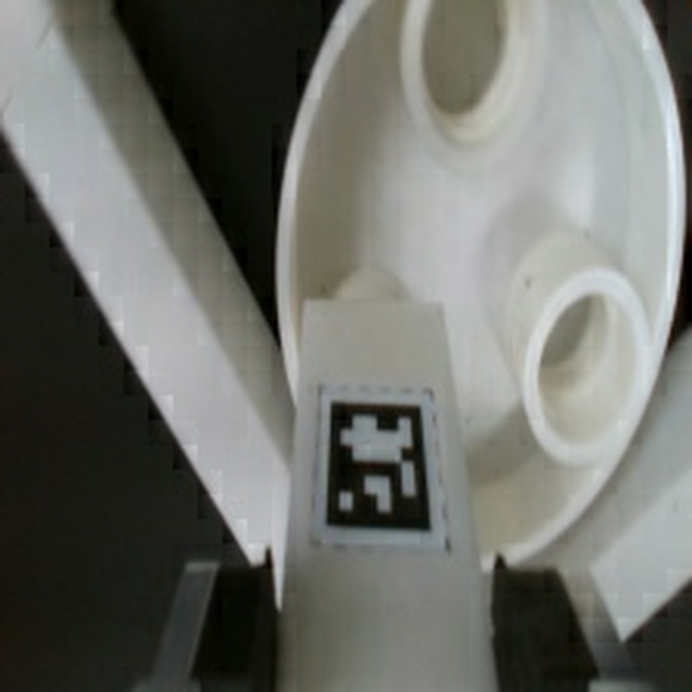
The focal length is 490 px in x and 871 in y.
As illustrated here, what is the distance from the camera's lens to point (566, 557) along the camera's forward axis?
145mm

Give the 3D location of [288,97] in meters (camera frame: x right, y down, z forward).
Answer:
(-0.018, -0.040, 0.143)

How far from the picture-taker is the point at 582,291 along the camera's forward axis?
0.440 feet

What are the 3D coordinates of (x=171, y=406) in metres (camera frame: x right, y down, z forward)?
(-0.049, 0.010, 0.133)

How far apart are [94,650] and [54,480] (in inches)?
1.71

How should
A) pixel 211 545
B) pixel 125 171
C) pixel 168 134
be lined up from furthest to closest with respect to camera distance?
pixel 211 545
pixel 168 134
pixel 125 171

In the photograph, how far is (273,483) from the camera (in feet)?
0.453

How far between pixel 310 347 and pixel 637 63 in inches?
3.79

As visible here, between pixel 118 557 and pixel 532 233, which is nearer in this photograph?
pixel 532 233

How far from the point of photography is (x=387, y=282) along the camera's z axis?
14.7 cm

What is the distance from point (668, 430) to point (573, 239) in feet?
0.140

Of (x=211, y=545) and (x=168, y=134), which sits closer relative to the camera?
(x=168, y=134)

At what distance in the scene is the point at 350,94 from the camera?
0.450 feet

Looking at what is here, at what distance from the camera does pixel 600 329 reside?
14.5 centimetres

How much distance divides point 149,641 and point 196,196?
10.4 cm

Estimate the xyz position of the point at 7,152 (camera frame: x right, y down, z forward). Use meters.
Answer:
(-0.105, -0.032, 0.149)

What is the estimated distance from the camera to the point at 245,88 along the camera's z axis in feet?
0.469

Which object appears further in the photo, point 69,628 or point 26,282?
point 69,628

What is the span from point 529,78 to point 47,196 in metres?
0.126

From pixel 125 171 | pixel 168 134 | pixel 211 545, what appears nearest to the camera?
pixel 125 171

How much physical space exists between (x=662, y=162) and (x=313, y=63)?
95 millimetres

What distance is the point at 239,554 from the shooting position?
179 millimetres

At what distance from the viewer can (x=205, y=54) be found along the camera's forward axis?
14.1 centimetres
